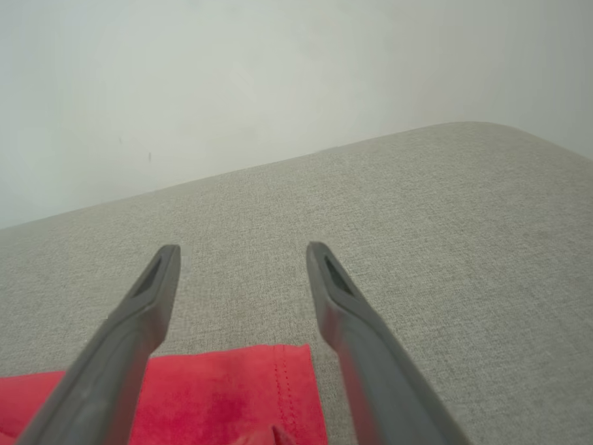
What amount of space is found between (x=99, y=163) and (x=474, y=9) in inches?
24.28

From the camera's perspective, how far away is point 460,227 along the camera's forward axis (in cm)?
23.7

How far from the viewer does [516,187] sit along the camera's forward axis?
0.276 metres

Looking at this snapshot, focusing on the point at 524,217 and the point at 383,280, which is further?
the point at 524,217

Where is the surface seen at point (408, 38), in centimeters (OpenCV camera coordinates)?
(16.0, -26.5, 49.9)

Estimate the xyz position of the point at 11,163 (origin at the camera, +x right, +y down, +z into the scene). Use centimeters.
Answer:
(-48.5, -10.3, 49.0)

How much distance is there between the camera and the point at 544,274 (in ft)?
0.639

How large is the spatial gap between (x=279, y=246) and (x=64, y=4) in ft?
1.536

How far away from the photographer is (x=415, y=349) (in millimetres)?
161

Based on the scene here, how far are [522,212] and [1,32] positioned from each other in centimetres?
65.3

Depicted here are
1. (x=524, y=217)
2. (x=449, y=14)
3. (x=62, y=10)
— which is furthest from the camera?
(x=449, y=14)

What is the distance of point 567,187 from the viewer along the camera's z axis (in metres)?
0.270

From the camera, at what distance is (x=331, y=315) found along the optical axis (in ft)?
0.279

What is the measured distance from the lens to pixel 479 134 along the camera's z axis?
0.389 meters

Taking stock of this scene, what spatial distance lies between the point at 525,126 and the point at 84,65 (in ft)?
2.324

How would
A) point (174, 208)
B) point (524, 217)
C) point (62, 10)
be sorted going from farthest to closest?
1. point (62, 10)
2. point (174, 208)
3. point (524, 217)

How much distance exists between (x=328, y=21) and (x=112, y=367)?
20.58 inches

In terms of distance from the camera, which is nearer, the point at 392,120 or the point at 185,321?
the point at 185,321

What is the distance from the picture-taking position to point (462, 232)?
0.760 feet

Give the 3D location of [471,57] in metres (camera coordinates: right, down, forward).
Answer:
(0.259, -0.247, 0.524)

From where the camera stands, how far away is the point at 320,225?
254mm

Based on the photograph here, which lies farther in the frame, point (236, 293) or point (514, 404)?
point (236, 293)

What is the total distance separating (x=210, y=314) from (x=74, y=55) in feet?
1.549
